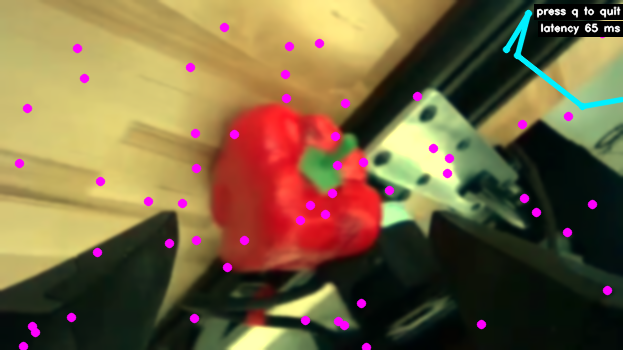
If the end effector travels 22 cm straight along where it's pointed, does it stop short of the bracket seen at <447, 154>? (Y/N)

N

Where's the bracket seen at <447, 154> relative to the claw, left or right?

right

